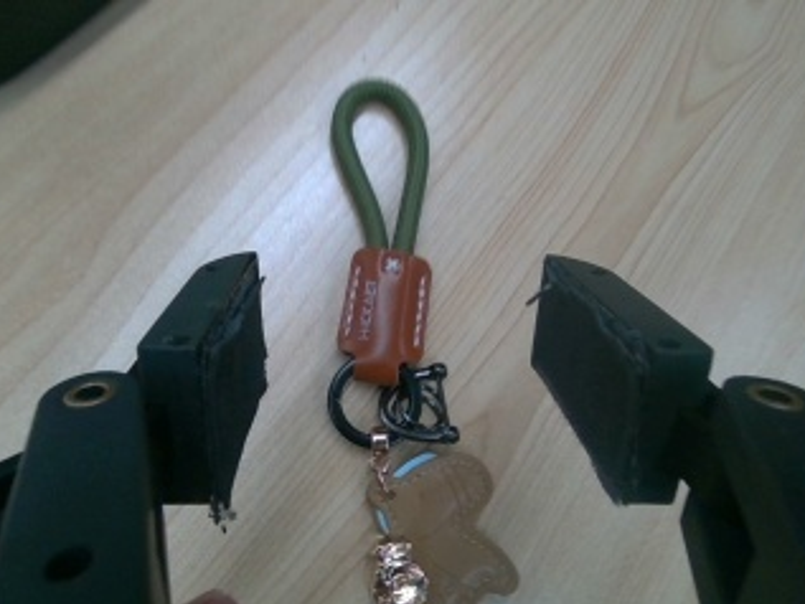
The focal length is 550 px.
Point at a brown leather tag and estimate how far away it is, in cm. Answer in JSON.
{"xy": [387, 300], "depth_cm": 16.4}
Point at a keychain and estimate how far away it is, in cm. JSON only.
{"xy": [443, 564], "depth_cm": 15.6}
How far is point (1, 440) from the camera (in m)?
0.15
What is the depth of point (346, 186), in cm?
18.4
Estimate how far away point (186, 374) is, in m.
0.08
